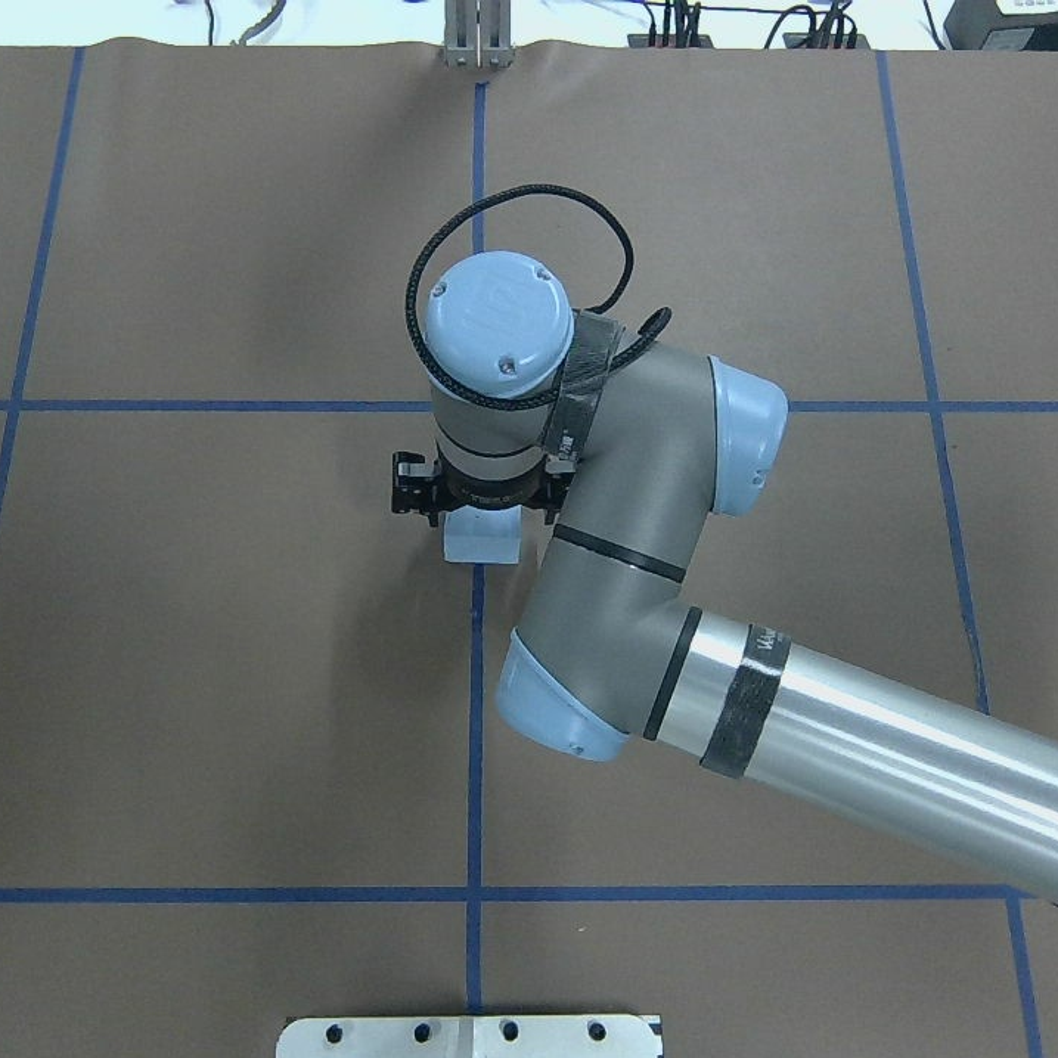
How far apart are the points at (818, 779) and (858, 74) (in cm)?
80.5
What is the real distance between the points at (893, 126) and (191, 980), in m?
0.98
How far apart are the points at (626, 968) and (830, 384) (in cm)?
51.5
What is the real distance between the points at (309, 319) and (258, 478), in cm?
16.0
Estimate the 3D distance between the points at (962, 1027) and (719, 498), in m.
0.47
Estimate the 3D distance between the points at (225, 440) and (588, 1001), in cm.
53.1
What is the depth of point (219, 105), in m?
1.02
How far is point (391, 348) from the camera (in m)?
0.92
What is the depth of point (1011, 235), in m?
0.97
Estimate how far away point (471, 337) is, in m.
0.51
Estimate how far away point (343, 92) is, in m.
1.02
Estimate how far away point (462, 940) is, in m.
0.74
